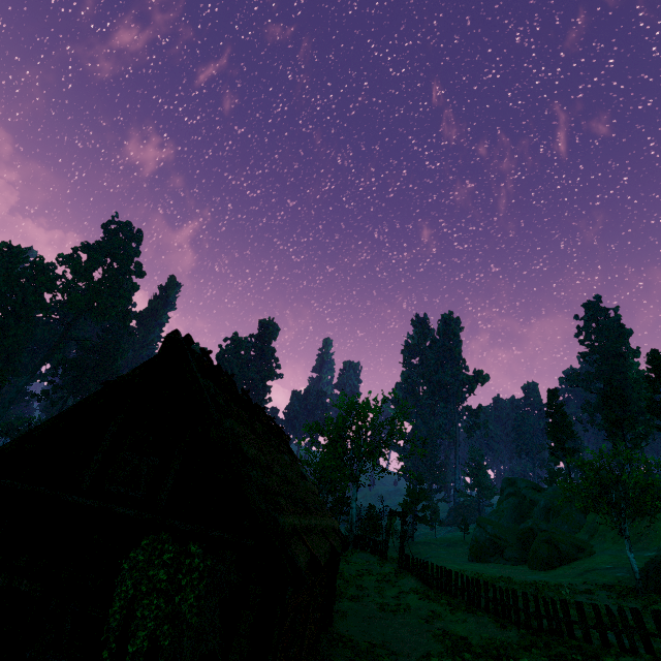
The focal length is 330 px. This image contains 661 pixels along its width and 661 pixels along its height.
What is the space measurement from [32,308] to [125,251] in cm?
2176

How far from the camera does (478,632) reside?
14.1 meters

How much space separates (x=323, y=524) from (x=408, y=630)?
802cm

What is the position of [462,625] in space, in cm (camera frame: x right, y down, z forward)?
(590, 1322, 1481)

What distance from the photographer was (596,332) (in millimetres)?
71812

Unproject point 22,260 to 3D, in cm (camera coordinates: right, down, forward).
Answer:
(-6337, -1433, 6794)

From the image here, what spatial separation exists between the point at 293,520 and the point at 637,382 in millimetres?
80874

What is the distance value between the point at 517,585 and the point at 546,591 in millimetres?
1838

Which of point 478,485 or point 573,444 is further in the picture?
point 573,444

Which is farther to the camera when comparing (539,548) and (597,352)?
(597,352)

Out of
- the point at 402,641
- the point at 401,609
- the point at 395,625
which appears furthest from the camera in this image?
the point at 401,609

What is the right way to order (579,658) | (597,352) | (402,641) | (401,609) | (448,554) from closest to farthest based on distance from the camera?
(579,658), (402,641), (401,609), (448,554), (597,352)

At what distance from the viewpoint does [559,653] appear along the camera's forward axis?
11656 mm

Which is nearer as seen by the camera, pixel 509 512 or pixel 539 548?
pixel 539 548

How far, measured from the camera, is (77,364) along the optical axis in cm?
6812

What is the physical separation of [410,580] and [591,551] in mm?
26935

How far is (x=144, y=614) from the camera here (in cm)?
626

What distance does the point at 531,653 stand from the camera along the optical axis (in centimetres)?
1215

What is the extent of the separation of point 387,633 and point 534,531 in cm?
3410

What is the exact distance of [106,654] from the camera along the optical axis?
6055 mm

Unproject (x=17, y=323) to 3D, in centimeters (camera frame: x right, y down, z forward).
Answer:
(-6337, -136, 6681)

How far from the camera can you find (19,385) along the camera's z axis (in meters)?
62.4

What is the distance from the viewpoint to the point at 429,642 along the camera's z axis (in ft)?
46.1
